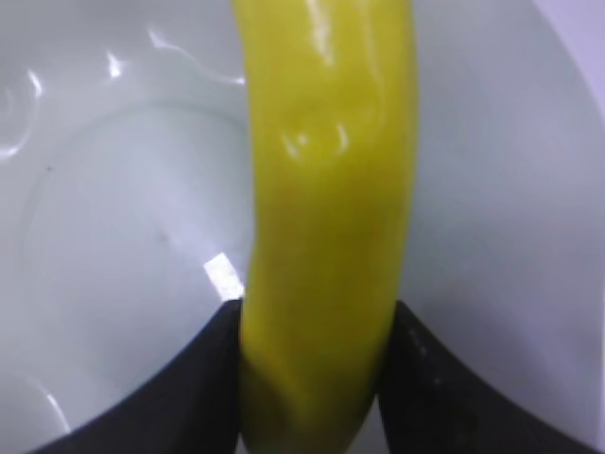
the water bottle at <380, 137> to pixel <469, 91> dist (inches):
water bottle not visible
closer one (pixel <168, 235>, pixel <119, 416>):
pixel <119, 416>
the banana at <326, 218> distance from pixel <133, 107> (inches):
3.7
